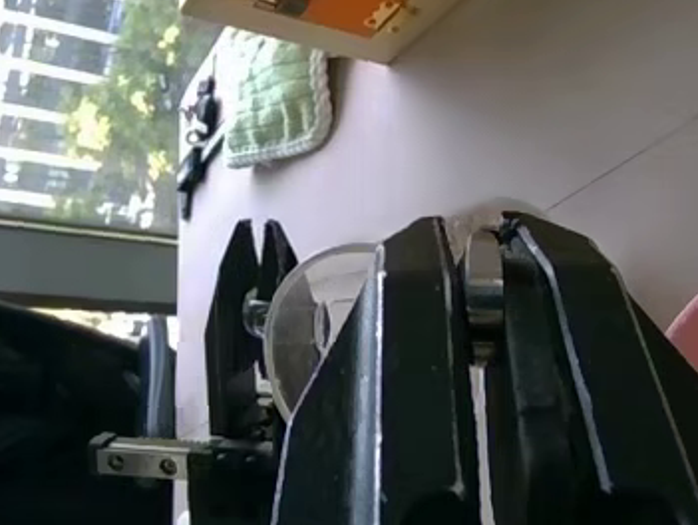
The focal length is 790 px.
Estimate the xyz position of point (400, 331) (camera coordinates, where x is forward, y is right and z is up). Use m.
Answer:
(0.072, 0.005, -0.006)

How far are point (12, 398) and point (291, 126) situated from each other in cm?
50.8

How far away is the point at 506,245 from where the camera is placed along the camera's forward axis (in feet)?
0.293

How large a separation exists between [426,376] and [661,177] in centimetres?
23.0

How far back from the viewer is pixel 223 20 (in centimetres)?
39.8

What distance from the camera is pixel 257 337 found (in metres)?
0.268

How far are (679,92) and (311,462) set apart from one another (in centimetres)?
24.3

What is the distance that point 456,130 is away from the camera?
38.8 cm

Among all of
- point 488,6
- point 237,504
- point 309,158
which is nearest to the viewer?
point 237,504

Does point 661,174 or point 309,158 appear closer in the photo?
point 661,174

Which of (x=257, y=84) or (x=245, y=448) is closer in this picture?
(x=245, y=448)

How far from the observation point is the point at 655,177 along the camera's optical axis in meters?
0.272

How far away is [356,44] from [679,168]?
21.5 centimetres

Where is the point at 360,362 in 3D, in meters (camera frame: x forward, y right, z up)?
(0.070, 0.001, -0.009)

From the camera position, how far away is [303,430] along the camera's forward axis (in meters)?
0.067

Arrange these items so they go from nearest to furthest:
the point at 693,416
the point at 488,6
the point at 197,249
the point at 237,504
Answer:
the point at 693,416, the point at 237,504, the point at 488,6, the point at 197,249

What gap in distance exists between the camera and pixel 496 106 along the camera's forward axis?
35.8 cm

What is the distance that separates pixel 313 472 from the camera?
0.064 meters

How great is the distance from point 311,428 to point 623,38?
10.38 inches

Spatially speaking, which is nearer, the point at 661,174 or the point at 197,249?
the point at 661,174

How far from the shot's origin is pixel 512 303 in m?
0.078

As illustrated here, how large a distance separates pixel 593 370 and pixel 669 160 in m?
0.225

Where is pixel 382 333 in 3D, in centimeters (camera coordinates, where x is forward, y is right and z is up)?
(7.2, 0.3, -0.6)
